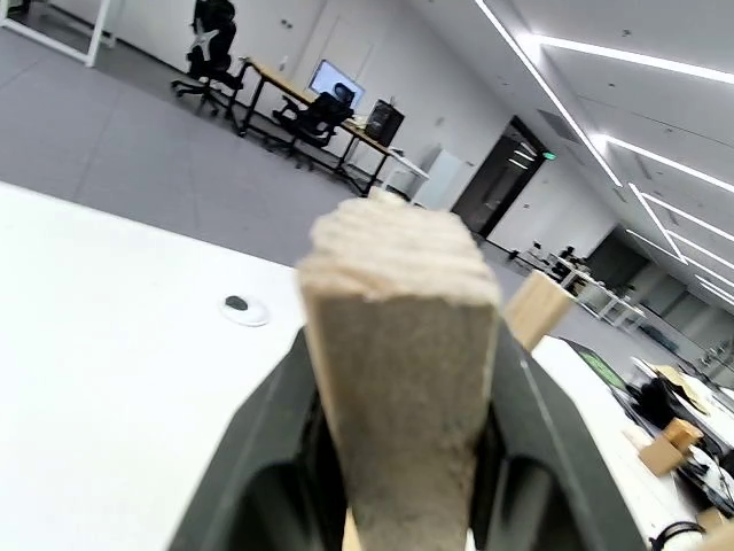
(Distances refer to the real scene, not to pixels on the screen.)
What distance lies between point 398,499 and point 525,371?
1.33 inches

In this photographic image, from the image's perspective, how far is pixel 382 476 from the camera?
0.06 metres

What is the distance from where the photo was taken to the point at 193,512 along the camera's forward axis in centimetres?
4.8

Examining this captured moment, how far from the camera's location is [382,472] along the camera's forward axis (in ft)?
0.20

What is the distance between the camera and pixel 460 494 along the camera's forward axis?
2.49 inches

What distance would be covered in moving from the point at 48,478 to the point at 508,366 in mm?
293

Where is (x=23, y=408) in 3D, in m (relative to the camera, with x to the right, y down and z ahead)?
(-0.245, 0.079, 0.235)

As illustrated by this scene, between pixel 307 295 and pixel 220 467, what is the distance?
2.9 centimetres

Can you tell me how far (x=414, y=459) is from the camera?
60mm

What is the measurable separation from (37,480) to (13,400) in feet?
0.21

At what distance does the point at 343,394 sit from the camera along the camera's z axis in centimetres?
5.6

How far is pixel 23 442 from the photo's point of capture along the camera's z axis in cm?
22.0

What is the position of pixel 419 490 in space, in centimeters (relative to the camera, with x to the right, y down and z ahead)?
(0.7, 3.6, 6.4)

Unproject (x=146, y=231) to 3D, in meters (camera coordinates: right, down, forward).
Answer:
(-0.307, -0.082, 0.457)

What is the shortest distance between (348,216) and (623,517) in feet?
0.21

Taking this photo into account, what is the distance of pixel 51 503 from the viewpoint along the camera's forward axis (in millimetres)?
204

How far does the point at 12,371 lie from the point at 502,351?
1.135 feet

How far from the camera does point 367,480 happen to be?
63 mm
